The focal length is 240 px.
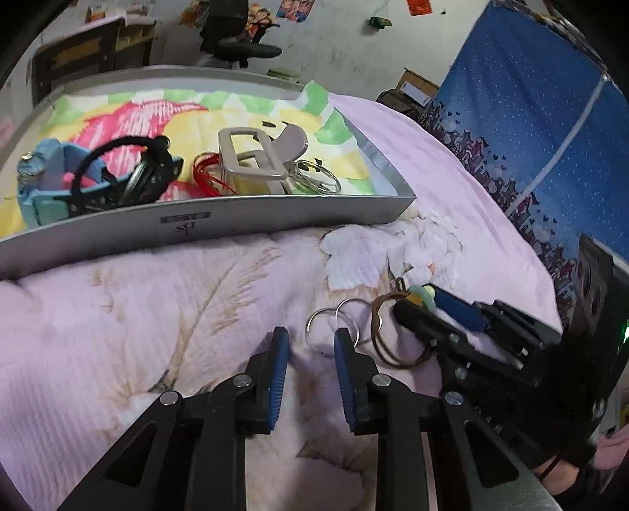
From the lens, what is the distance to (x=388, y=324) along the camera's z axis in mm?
141

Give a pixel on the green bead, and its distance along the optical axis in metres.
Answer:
(423, 293), 0.153 metres

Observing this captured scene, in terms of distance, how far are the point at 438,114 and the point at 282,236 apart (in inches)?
57.14

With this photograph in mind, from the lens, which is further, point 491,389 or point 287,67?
point 287,67

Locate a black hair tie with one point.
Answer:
(118, 157)

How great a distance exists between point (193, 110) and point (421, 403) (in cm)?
28.5

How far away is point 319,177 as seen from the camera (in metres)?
0.197

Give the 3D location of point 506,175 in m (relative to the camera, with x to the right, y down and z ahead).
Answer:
(0.916, -0.463, 0.779)

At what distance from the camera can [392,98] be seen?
1187 mm

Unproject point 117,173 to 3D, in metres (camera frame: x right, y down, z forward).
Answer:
(-0.130, -0.068, 0.113)

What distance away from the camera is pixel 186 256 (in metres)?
0.102

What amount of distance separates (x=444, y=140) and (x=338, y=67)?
1424 millimetres

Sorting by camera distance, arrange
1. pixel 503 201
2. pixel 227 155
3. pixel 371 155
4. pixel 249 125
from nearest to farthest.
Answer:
1. pixel 227 155
2. pixel 249 125
3. pixel 371 155
4. pixel 503 201

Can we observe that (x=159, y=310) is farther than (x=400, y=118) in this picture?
No

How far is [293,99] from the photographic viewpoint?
28.0 cm

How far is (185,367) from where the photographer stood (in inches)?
2.96

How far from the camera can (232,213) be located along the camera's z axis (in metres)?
0.110

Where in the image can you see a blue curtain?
(531, 118)

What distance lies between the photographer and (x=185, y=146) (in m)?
0.151
